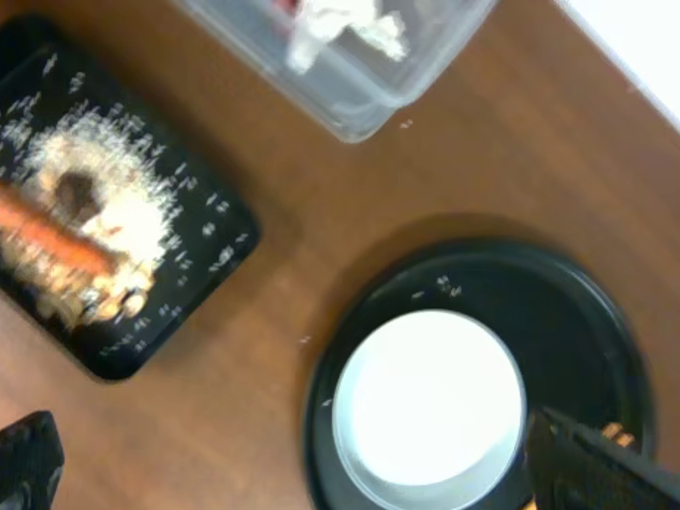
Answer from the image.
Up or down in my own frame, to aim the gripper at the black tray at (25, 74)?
up

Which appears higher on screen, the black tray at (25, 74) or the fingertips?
the black tray at (25, 74)

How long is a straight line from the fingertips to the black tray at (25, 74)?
17.5 inches

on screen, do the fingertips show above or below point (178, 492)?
above

